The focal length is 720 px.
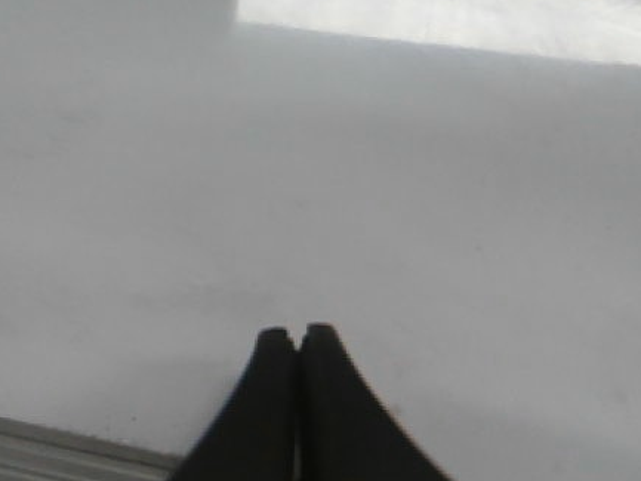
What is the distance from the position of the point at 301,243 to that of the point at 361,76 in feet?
0.13

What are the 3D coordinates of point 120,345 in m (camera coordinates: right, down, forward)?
(-0.042, 0.022, 0.153)

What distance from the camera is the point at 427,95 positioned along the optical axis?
0.16m

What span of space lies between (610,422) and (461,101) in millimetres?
73

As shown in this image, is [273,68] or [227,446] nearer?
[227,446]

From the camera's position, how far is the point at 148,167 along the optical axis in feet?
0.53

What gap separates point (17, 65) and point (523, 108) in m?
0.12

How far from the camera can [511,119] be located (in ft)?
0.53

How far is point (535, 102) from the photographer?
16.2 cm

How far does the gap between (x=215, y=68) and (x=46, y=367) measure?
0.07 metres

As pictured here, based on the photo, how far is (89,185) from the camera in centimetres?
16.1

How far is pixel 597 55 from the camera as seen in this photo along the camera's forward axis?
6.27 inches

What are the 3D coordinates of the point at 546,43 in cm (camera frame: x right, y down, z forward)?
(5.1, -4.4, 16.1)

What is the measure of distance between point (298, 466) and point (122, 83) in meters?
0.10

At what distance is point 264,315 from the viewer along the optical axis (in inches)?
6.19

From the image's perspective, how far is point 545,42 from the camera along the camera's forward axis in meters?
0.16

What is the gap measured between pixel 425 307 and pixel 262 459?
3.37 inches

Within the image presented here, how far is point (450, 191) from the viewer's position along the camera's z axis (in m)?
0.16

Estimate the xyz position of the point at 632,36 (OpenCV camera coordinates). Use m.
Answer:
(0.068, -0.045, 0.158)

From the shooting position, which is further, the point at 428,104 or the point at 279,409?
the point at 428,104

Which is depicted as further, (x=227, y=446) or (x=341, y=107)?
(x=341, y=107)
